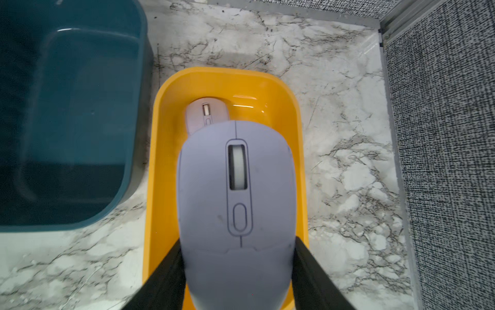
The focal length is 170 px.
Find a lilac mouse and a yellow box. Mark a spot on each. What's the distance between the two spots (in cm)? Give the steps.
Lilac mouse: pixel (235, 187), depth ≈ 7.2 cm
Yellow box: pixel (157, 187), depth ≈ 17.5 cm
Difference across the image ≈ 8.5 cm
Depth difference = 17.5 - 7.2 = 10.3 cm
Total distance = √(difference across the image² + depth difference²) = √(8.5² + 10.3²) = 13.4 cm
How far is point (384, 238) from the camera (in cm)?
27.0
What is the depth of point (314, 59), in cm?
30.5
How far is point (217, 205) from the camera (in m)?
0.07
